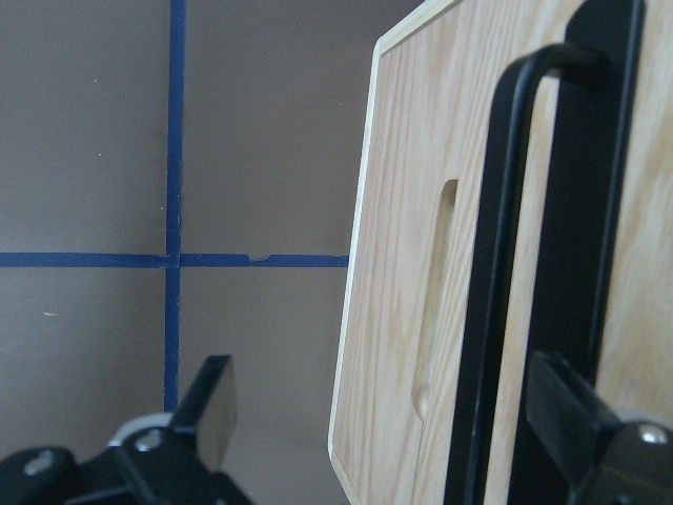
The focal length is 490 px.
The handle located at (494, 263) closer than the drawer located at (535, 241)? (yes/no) yes
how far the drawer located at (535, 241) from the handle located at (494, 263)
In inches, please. 1.6 inches
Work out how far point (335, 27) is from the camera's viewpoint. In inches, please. 14.5 inches
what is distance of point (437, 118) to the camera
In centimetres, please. 26.2 centimetres
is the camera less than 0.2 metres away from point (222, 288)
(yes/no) no
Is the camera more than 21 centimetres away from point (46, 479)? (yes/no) no
